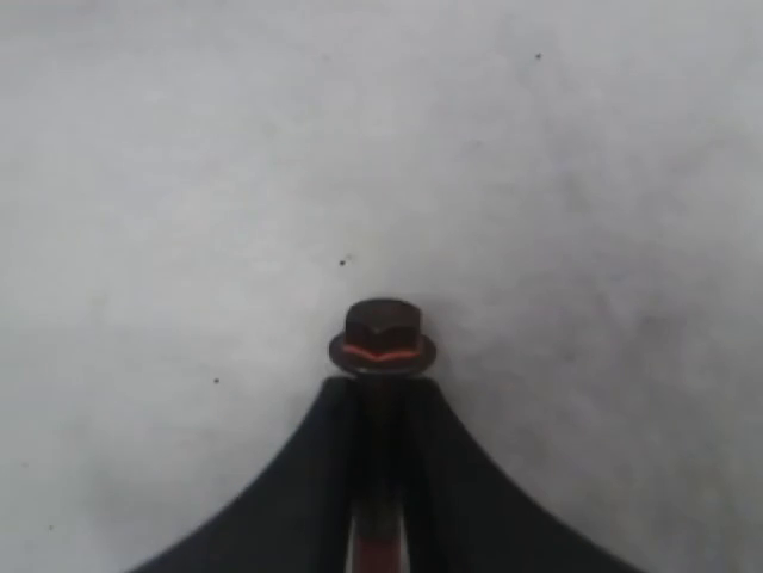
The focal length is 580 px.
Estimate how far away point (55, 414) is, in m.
0.128
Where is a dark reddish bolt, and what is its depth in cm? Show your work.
Pixel: (382, 336)
Edge pixels: (334, 336), (428, 336)
Apparent size = 428 - 334 = 94 px
Physical size: about 1.8 cm
Depth = focal length * physical size / apparent size = 580 * 1.8 / 94 = 11.1 cm
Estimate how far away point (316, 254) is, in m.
0.117
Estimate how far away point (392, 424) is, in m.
0.112
